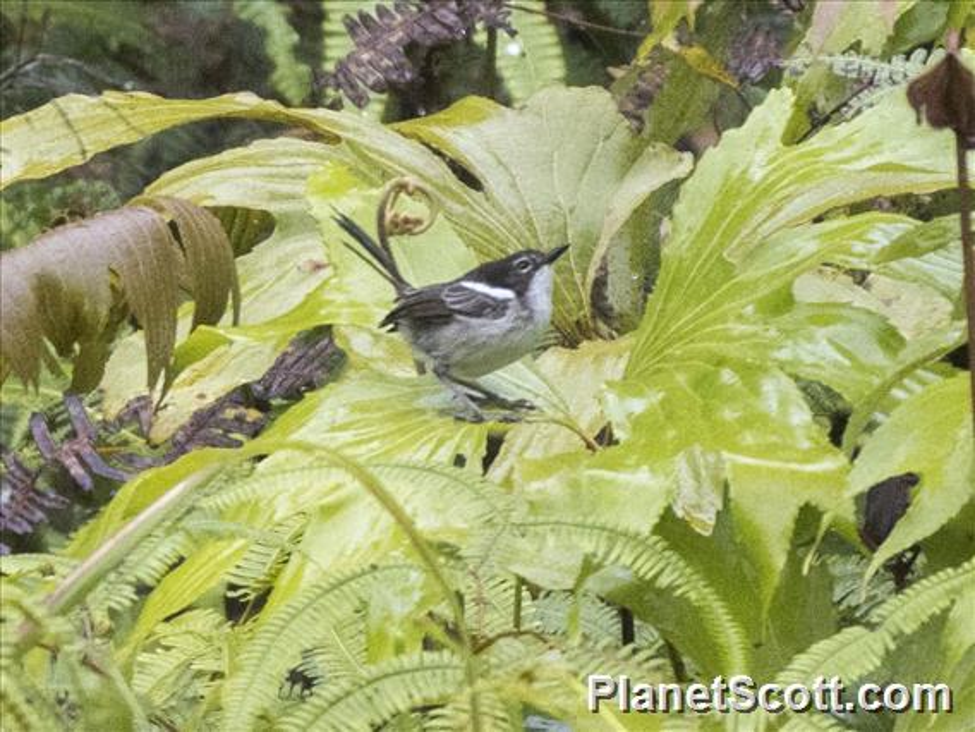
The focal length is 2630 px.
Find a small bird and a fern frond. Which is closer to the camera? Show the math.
Small bird: pixel (467, 317), depth: about 128.3 cm
Fern frond: pixel (399, 476), depth: about 104.9 cm
Depths: 104.9 < 128.3
Closer: fern frond
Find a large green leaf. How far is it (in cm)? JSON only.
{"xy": [726, 322], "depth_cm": 120.0}
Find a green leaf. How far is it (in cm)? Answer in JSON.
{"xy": [776, 210], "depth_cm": 128.0}
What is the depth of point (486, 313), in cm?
126.8
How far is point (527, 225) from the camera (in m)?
1.421
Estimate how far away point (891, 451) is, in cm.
106.0
